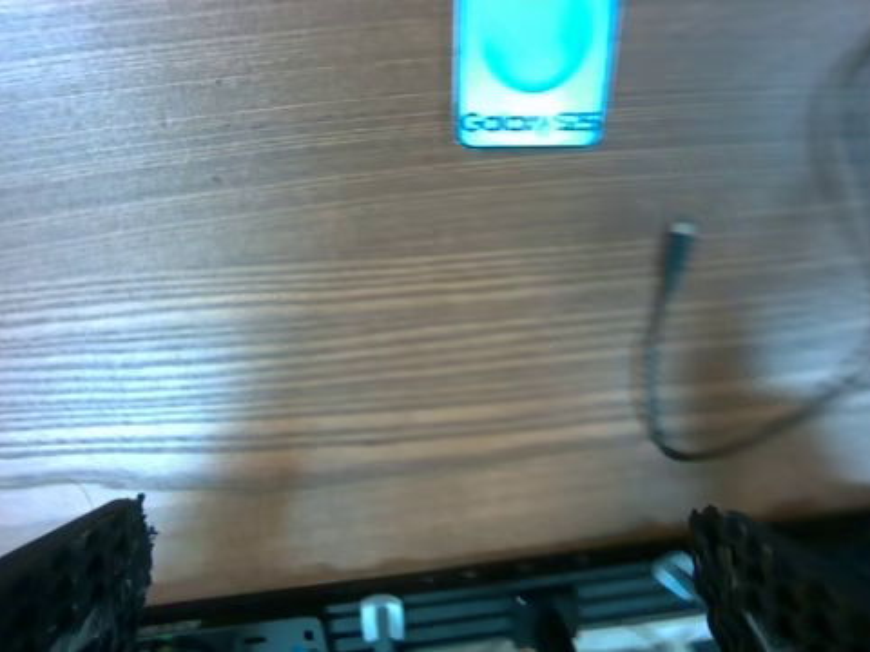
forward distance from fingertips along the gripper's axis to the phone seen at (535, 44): 8.6 in
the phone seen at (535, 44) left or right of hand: right
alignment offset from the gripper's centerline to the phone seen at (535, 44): right 1.8 in, then up 2.8 in
